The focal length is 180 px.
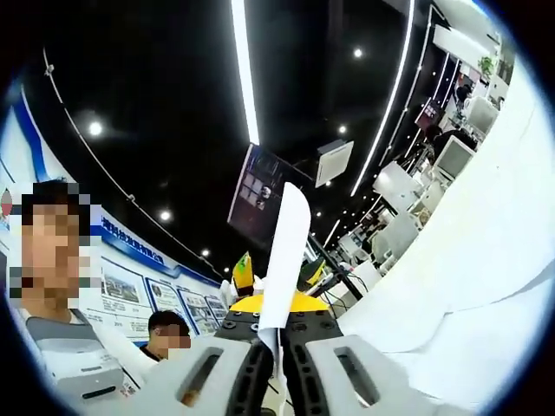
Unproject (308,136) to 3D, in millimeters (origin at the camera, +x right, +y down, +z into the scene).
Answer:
(542, -1324, 3052)

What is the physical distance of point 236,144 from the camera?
8.058ft

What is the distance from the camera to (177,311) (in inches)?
74.11

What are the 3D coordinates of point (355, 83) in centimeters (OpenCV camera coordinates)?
(144.0, -237.0, 257.9)

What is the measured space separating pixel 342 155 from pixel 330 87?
4.545 ft

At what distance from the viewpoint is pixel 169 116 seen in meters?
1.636

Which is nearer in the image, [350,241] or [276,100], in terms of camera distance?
[276,100]

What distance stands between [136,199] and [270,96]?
2379 mm

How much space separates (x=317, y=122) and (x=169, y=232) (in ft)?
10.812

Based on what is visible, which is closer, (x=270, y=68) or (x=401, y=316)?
(x=401, y=316)

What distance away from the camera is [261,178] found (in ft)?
3.034

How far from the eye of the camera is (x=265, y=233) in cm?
108.4

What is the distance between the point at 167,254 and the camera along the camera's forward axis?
2730mm

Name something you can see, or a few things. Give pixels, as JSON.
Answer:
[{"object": "paper", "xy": [282, 255]}]

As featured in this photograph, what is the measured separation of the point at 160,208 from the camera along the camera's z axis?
8.025 ft

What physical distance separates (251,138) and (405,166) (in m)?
6.274

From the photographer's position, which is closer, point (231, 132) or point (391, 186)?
point (231, 132)

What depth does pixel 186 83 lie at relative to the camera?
146.5 cm
